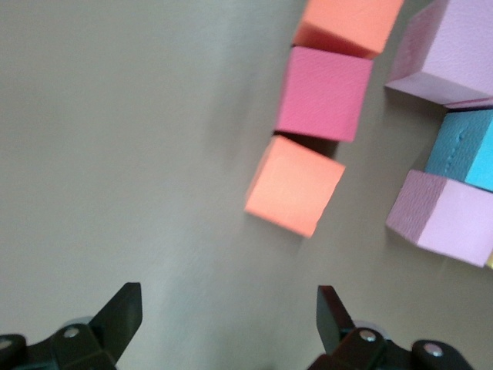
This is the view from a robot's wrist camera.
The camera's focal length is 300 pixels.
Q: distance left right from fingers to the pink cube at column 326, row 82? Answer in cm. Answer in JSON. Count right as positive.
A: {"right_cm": 6.7}
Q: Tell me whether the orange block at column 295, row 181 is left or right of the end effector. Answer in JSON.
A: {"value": "right"}
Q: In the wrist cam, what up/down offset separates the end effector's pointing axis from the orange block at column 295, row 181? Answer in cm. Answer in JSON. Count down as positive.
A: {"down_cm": -6.1}
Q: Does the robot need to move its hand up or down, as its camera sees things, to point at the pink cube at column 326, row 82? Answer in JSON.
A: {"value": "up"}
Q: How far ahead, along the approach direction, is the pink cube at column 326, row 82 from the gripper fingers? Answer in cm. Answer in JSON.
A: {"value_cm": 6.7}
